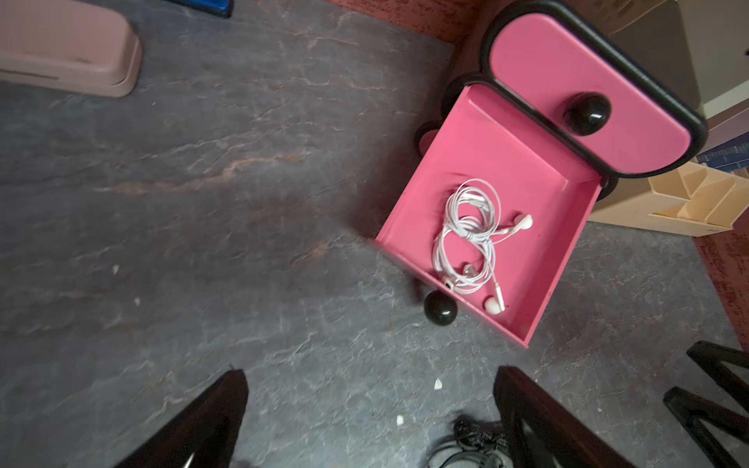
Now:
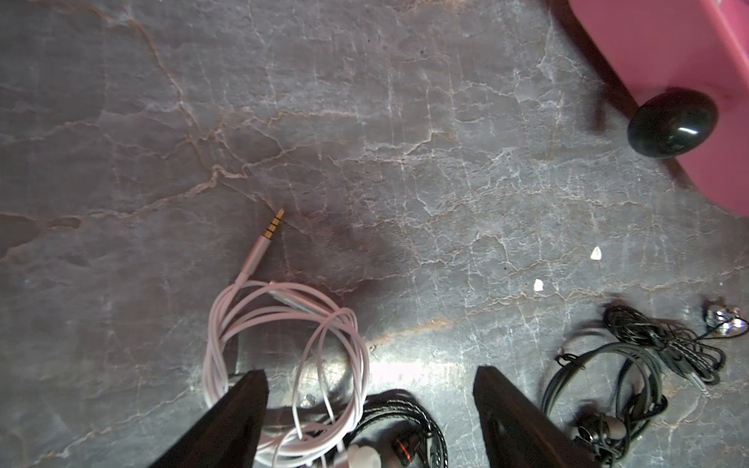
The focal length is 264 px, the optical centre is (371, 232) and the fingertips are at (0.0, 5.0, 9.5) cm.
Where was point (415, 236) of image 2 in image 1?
[305, 408]
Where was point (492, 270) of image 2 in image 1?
[364, 418]
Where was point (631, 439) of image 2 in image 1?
out of view
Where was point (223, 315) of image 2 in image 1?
out of view
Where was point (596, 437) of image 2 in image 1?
out of view
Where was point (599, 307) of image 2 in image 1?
[449, 425]
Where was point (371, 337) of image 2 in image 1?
out of view
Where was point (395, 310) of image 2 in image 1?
out of view
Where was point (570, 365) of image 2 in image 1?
out of view
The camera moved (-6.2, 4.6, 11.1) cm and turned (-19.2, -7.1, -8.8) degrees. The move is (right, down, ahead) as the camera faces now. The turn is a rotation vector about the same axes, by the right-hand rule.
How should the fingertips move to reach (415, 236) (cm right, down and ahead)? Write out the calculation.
Match in image 1: (305, 408)
Lens distortion: small
With the camera's turn undone = (305, 408) rotated by (19.2, 7.1, 8.8) degrees = (330, 290)
Shift in x = 330 - 415 = -85 px
Pixels from centre = 330 - 371 = -41 px
Depth = (focal length × move right - pixels from centre × move ahead) / shift = (264 × (-6.2) - (-41) × 11.1) / (-85) = (-1636.8 - (-455.1)) / (-85) = -1181.7 / (-85) = 13.9 cm
Right of the camera = (x - centre x) × depth / focal length = (415 - 371) × 13.9 / 264 = 2.3 cm
Down from the camera = (y - centre y) × depth / focal length = (236 - 232) × 13.9 / 264 = 0.2 cm
From the fingertips = (right, down, depth) - fingertips = (2.3, 0.2, 13.9) - (0.0, 5.0, 9.5) = (2.3, -4.8, 4.4) cm
Would closing now pinch that exact spot? no
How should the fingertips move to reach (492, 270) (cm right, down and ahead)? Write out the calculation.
Match in image 1: (364, 418)
Lens distortion: small
With the camera's turn undone = (364, 418) rotated by (19.2, 7.1, 8.8) degrees = (378, 307)
Shift in x = 378 - 492 = -114 px
Pixels from centre = 378 - 371 = 7 px
Depth = (focal length × move right - pixels from centre × move ahead) / shift = (264 × (-6.2) - 7 × 11.1) / (-114) = (-1636.8 - 77.7) / (-114) = -1714.5 / (-114) = 15.0 cm
Right of the camera ≈ 6.9 cm
Down from the camera ≈ 2.0 cm
From the fingertips = (right, down, depth) - fingertips = (6.9, 2.0, 15.0) - (0.0, 5.0, 9.5) = (6.9, -3.0, 5.5) cm
Would closing now pinch that exact spot? no
